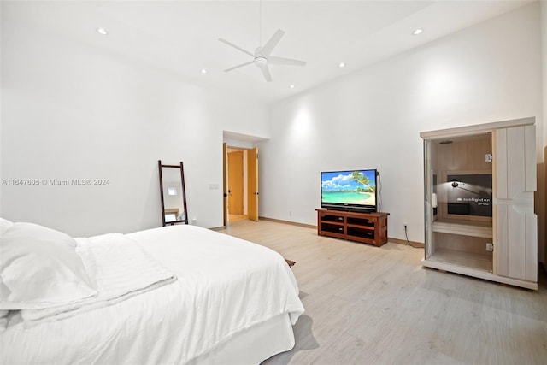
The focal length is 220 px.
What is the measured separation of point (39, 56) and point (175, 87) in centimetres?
195

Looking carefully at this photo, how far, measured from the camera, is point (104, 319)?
945 mm

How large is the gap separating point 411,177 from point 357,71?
7.91 ft

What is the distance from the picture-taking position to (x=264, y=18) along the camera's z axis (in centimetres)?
313

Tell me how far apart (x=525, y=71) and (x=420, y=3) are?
1.68m

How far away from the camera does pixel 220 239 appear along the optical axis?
6.89 feet

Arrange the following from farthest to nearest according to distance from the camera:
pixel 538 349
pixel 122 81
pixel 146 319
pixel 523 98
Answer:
pixel 122 81
pixel 523 98
pixel 538 349
pixel 146 319

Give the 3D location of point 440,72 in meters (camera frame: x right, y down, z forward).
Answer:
(2.71, -1.79, 3.64)

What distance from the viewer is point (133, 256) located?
5.24 ft

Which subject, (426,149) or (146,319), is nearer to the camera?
(146,319)

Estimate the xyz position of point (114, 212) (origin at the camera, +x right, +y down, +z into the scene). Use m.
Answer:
(-2.74, 0.52, 3.88)

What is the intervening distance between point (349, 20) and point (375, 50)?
1061 millimetres

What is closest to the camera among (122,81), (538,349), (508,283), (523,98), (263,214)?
(538,349)

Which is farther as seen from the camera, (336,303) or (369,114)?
(369,114)

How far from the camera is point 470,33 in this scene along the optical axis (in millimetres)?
3371

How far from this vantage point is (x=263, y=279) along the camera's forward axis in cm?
148

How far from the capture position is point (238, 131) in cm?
578

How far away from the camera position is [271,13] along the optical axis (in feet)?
9.90

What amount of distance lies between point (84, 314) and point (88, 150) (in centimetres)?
364

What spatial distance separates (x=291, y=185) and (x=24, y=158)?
493 cm

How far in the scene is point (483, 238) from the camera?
2.91m

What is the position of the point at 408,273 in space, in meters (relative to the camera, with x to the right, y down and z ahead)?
(1.70, 1.14, 2.82)
